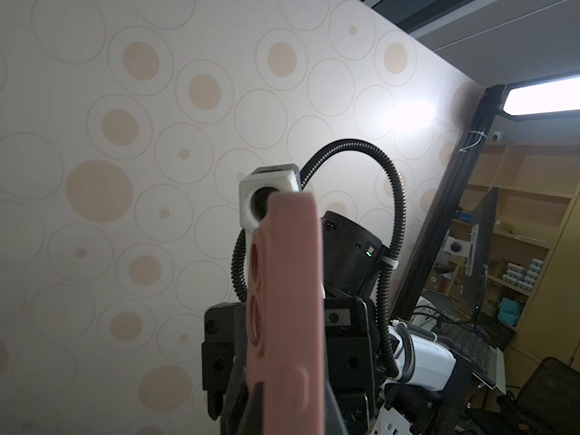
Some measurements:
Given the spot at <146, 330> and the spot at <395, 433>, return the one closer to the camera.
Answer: The spot at <395, 433>.
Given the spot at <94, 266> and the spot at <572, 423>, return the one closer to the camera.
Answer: The spot at <94, 266>.
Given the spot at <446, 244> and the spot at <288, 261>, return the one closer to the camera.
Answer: The spot at <288, 261>.
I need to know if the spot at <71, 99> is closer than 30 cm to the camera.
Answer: No.
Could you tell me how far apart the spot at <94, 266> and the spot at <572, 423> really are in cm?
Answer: 287.0 cm.
